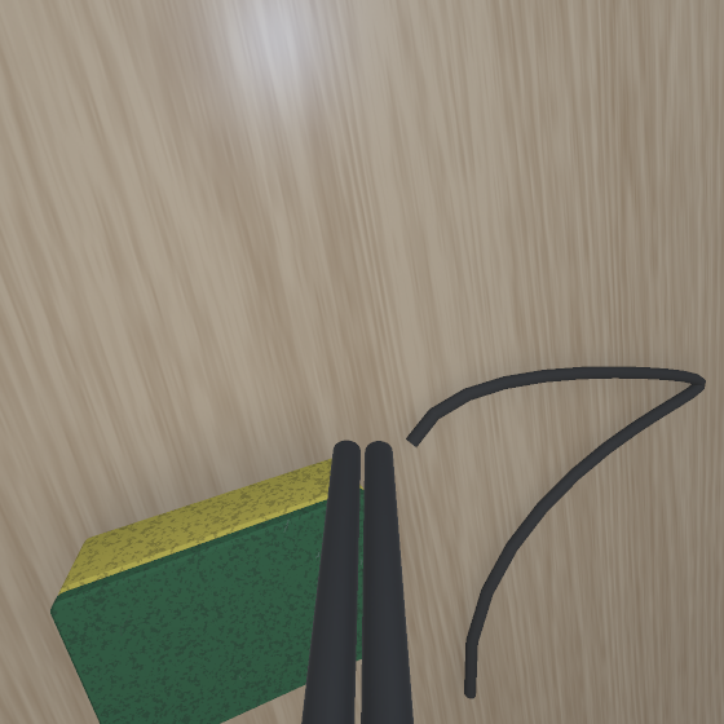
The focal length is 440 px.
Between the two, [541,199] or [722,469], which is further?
[722,469]

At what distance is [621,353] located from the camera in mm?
226

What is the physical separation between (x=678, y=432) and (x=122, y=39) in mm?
309

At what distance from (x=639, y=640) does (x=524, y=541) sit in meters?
0.130

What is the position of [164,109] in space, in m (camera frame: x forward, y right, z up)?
(0.147, -0.065, 0.084)

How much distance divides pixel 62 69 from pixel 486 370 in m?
0.189

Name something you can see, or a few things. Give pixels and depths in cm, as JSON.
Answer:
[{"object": "sponge", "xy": [201, 604], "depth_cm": 14.2}]

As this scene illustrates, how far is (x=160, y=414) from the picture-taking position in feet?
0.536

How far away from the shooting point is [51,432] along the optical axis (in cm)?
15.4

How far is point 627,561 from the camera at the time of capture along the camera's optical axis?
255 mm

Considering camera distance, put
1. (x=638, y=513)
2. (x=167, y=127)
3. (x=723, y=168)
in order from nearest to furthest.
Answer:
(x=167, y=127), (x=723, y=168), (x=638, y=513)

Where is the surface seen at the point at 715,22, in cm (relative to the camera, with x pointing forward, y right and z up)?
(20.8, 16.6, 15.9)

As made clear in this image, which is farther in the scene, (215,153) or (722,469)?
(722,469)

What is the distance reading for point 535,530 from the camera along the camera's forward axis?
0.230m

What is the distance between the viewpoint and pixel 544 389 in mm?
215

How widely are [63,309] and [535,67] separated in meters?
0.204

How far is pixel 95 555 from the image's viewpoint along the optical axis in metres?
0.149

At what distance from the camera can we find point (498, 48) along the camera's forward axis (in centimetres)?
17.8
